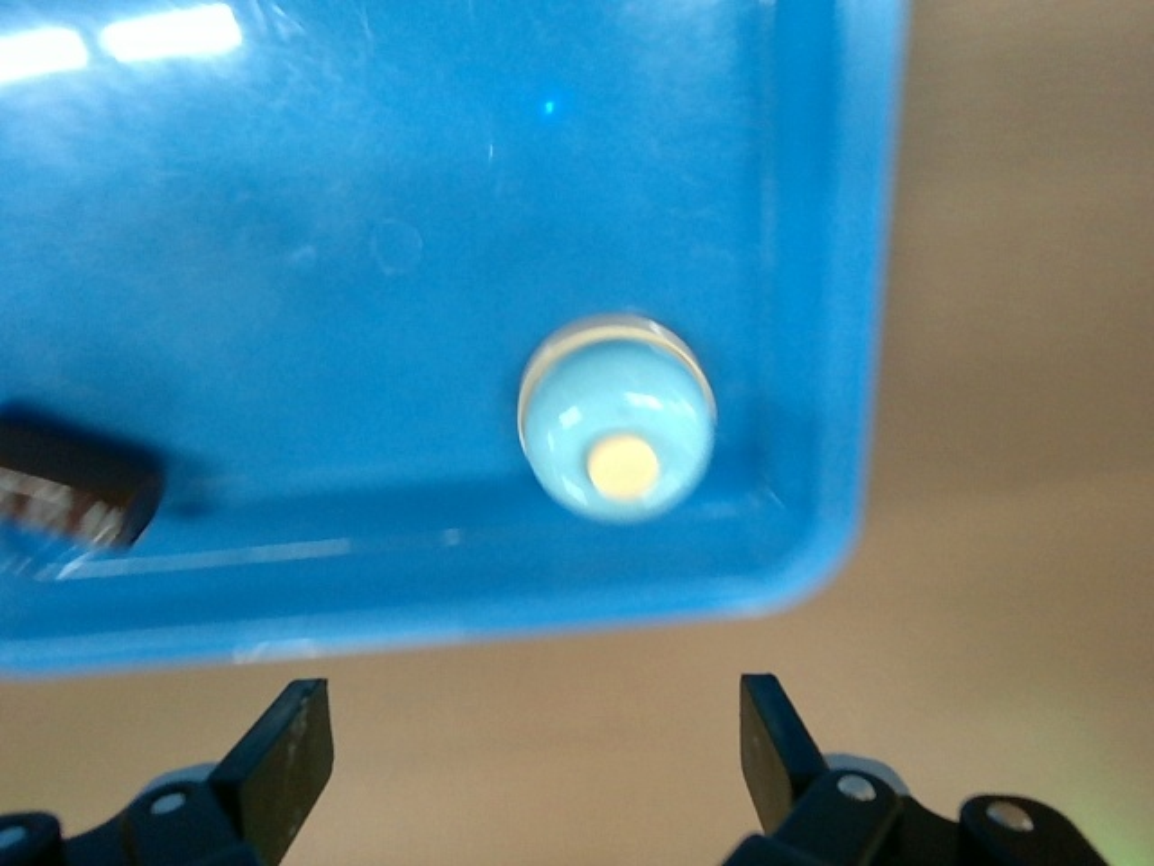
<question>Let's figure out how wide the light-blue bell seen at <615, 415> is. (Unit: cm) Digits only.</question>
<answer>6.1</answer>
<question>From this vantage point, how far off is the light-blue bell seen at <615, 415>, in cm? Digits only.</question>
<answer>20.0</answer>
